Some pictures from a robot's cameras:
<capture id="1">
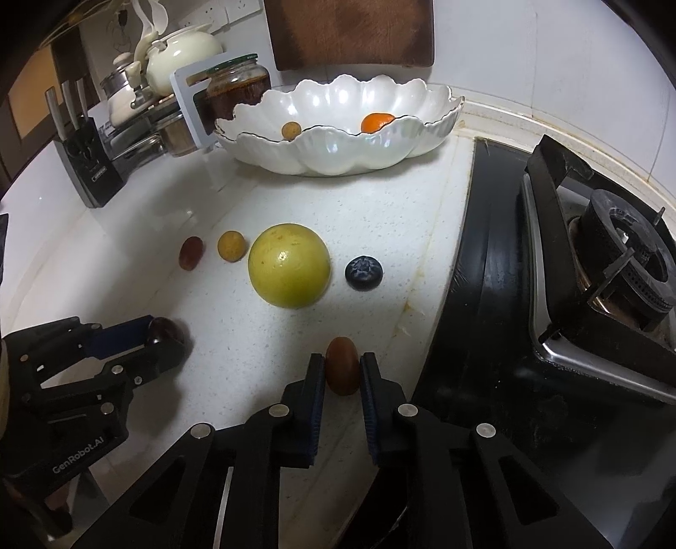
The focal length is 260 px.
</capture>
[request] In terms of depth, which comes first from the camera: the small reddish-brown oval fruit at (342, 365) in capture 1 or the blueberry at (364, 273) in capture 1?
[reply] The small reddish-brown oval fruit
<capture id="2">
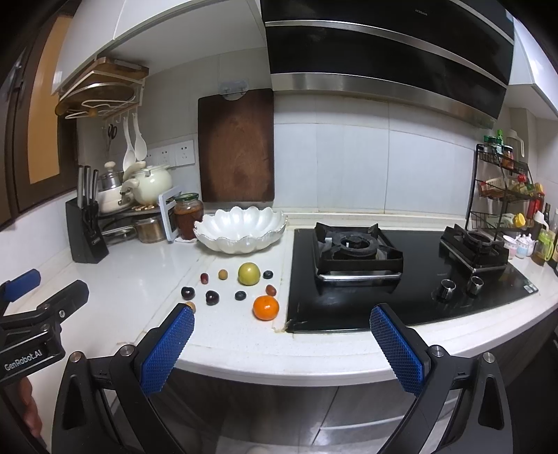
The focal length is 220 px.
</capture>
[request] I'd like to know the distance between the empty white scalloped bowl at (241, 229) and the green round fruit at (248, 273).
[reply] 312 millimetres
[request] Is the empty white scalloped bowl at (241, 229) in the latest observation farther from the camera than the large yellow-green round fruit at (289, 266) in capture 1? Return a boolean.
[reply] True
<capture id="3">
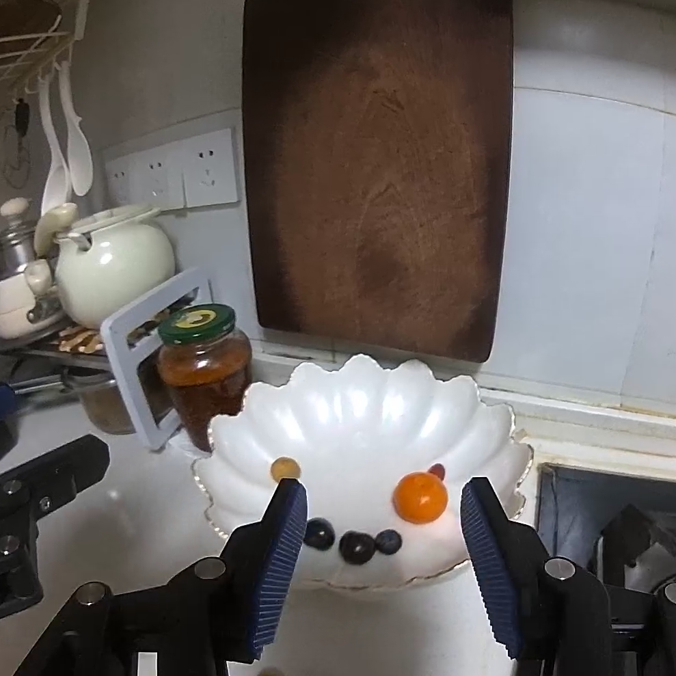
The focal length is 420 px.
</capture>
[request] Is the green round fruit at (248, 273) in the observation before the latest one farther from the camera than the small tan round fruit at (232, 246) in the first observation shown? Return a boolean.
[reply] True
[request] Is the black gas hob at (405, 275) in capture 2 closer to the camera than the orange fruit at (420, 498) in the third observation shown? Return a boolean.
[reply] False
